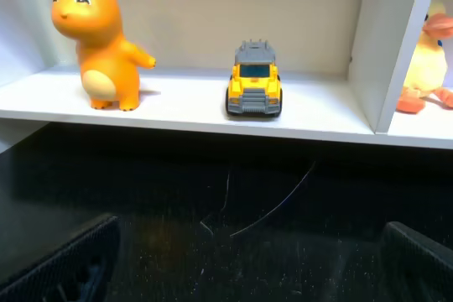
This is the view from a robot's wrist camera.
How wide does the yellow toy truck measure, in inches? Answer in JSON.
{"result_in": 2.0}
What is the direct line distance between the yellow toy truck at (254, 78) and the yellow duck plush at (430, 63), in inches? Answer in JSON.
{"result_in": 8.4}
How far off is the yellow duck plush from whoever took this picture, in inches? Answer in JSON.
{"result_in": 12.5}
